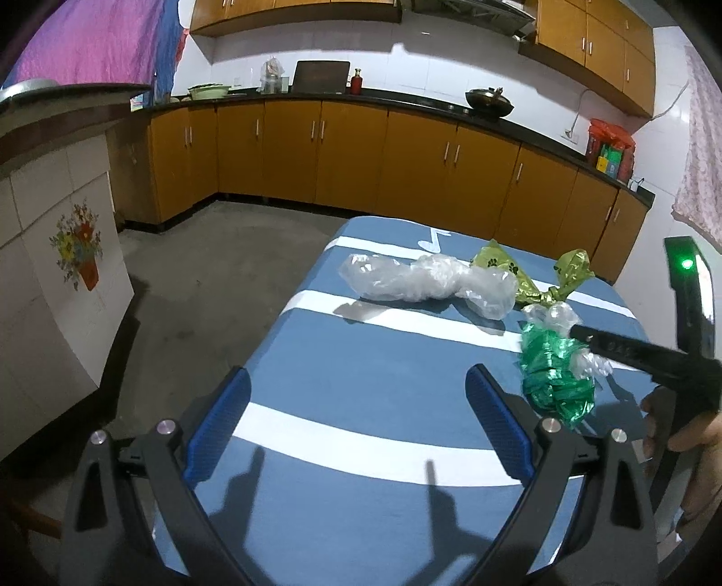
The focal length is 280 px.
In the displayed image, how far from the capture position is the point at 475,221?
1506 millimetres

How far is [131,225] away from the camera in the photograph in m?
1.42

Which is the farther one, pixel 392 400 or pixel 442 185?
pixel 442 185

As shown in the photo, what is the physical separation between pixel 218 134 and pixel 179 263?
38.37 inches

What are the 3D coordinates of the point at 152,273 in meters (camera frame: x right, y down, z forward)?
(-1.016, -0.103, 1.072)

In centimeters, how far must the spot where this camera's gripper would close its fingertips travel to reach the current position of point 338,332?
10.2

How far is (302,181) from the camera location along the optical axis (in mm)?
1585

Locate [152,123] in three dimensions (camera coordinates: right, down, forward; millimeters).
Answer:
(-1116, -917, 949)

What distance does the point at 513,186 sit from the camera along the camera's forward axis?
132.5 cm

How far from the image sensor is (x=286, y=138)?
1.43 meters

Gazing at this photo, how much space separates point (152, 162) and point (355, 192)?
123.3 centimetres

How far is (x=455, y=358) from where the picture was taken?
222 mm

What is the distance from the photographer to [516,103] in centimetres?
140.8

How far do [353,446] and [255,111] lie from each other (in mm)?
1827

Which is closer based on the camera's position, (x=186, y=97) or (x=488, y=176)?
(x=488, y=176)

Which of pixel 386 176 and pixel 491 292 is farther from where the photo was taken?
pixel 386 176

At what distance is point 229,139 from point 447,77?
5.124ft

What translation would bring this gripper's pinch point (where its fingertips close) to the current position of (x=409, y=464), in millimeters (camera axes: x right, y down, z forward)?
(30, 69, 14)

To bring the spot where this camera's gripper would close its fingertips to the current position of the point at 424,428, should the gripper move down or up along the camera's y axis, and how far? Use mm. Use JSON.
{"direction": "down", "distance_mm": 55}

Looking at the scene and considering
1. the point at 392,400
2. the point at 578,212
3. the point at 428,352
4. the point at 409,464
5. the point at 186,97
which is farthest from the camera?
the point at 186,97

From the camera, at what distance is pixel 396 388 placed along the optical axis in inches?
7.56

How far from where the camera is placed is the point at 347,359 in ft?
0.68

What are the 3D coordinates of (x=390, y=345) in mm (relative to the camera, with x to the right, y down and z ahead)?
(25, 42, 225)

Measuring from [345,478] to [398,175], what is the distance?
155.0cm

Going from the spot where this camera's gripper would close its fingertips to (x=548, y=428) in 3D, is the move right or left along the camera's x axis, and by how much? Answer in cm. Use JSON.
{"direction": "right", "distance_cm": 5.6}

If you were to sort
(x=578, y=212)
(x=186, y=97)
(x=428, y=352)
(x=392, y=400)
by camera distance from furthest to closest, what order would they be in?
(x=186, y=97), (x=578, y=212), (x=428, y=352), (x=392, y=400)

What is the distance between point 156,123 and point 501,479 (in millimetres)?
1801
